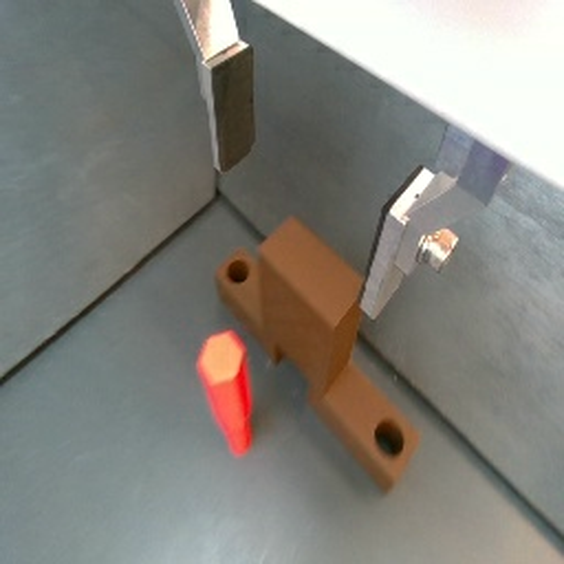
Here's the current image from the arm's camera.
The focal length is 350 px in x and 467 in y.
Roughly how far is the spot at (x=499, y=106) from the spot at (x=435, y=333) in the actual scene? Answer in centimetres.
My estimate is 21.6 centimetres.
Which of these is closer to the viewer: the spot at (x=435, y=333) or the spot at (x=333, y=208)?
I'd say the spot at (x=435, y=333).
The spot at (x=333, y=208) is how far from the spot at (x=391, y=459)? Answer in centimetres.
It's about 15.7 centimetres.
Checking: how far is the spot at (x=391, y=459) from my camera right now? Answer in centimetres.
Somewhere near 21.8 centimetres.
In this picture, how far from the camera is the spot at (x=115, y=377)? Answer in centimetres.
Close to 28.1 centimetres.
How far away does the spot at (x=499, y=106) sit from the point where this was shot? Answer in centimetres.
6.2 centimetres from the camera.
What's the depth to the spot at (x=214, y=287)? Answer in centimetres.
Depth: 32.0 centimetres.
